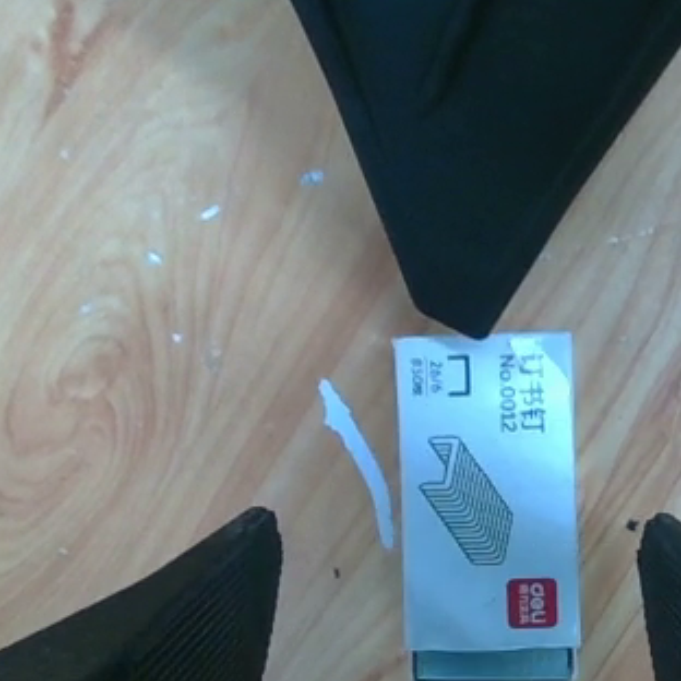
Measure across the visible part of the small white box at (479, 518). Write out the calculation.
True span ~ 3.0 cm
Endpoints: (402, 521), (575, 516)
Span in the image = sqrt((575 - 402)**2 + (521 - 516)**2) = 173 px
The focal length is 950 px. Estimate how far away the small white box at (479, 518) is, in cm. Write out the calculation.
Depth = focal length * true span / span in the image = 950 * 3.0 / 173 = 16.5 cm
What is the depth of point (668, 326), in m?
0.174
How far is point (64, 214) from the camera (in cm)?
18.5
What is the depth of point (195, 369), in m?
0.182
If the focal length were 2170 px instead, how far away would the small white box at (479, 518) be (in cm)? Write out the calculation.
Depth = focal length * true span / span in the image = 2170 * 3.0 / 173 = 37.6 cm
